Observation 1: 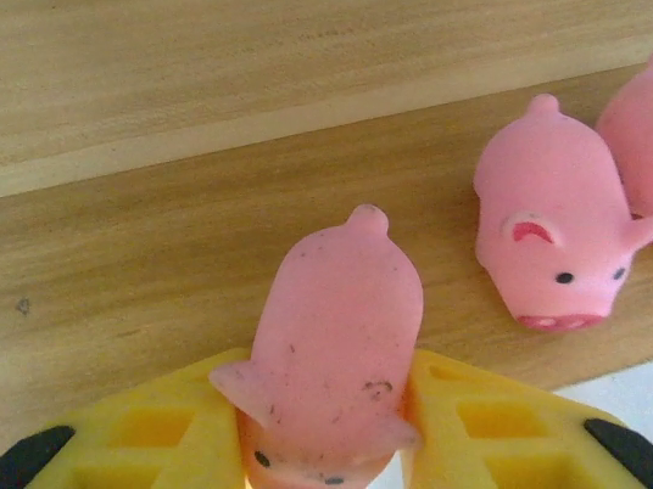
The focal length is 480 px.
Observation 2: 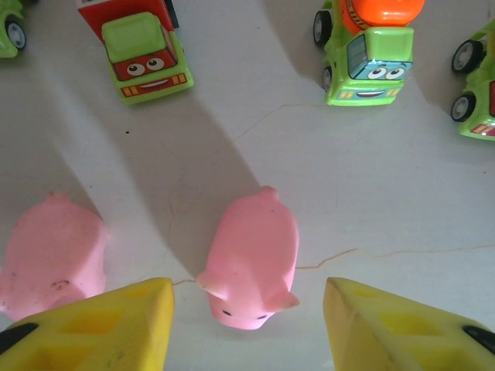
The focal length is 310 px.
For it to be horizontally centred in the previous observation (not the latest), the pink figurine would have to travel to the left.
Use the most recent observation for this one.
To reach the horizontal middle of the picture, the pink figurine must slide right.
